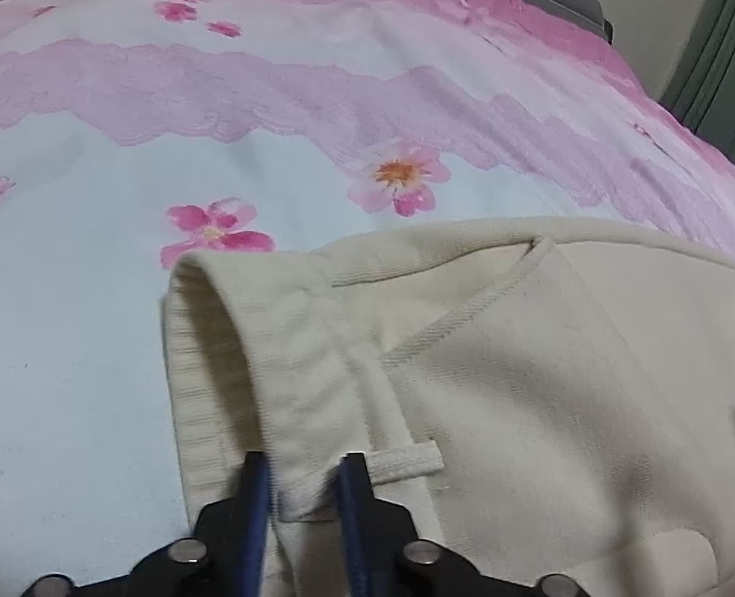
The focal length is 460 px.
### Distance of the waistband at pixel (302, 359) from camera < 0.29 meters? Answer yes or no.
yes

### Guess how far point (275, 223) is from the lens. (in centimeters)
18.7 centimeters

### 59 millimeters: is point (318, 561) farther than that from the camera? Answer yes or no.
yes

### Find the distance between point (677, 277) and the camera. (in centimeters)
24.7 centimeters

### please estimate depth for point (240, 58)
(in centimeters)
29.0 centimeters

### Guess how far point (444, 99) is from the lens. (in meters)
0.314 meters

